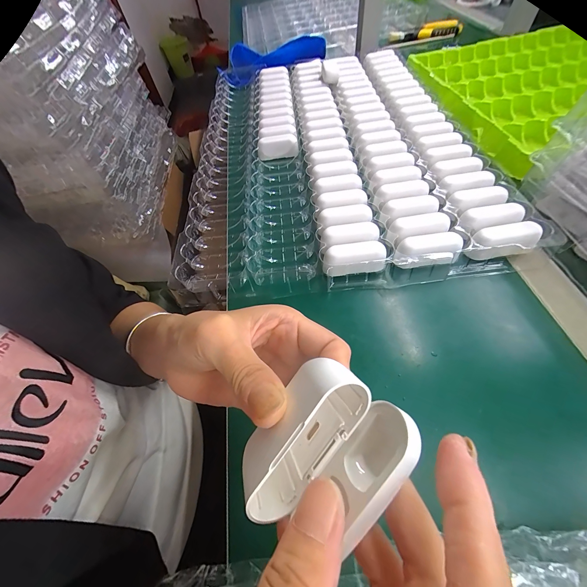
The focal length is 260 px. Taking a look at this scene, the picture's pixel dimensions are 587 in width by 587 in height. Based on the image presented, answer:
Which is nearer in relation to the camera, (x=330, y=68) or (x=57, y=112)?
(x=330, y=68)

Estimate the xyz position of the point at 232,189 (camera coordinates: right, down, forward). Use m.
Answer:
(-0.090, -0.155, 0.387)

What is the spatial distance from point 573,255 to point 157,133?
4.026 feet

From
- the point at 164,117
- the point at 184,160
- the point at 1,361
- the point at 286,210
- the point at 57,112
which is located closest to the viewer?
the point at 1,361

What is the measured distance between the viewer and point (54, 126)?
0.537 meters

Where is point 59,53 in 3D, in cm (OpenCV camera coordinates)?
(-49.8, -51.1, 55.5)

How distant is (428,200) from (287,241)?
6.43 inches

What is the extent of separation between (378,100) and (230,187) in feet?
0.956

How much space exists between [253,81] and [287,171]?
12.96 inches

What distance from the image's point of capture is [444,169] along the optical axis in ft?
1.039

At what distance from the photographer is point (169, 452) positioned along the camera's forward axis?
0.913 ft

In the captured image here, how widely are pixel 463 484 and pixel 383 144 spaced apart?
0.391 m

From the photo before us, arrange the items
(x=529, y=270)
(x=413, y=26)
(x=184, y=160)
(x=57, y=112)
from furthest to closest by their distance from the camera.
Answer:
(x=184, y=160), (x=413, y=26), (x=57, y=112), (x=529, y=270)

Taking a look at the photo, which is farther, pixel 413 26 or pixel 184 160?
pixel 184 160

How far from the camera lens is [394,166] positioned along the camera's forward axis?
1.084 ft

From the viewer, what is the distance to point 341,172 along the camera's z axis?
13.36 inches

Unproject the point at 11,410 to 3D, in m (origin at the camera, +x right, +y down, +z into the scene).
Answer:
(-0.168, 0.070, 0.156)

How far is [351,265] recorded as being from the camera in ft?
0.856

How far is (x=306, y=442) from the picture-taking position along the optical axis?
116mm

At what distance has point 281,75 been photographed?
535 mm

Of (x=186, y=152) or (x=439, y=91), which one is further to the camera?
(x=186, y=152)

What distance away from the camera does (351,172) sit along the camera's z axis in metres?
0.337

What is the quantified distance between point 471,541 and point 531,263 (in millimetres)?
294
